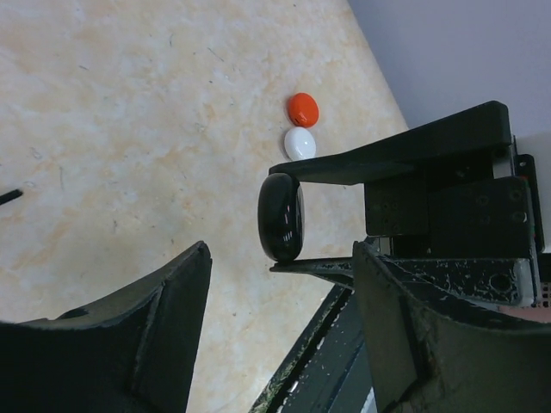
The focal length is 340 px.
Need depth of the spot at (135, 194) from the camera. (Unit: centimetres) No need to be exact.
31 centimetres
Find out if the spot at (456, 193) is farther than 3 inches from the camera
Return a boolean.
true
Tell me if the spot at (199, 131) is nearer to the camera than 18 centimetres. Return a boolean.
false
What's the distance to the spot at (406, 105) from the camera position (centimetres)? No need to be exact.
72 centimetres
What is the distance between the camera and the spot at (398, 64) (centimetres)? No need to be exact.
69 centimetres
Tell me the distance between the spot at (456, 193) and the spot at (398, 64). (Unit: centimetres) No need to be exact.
60 centimetres
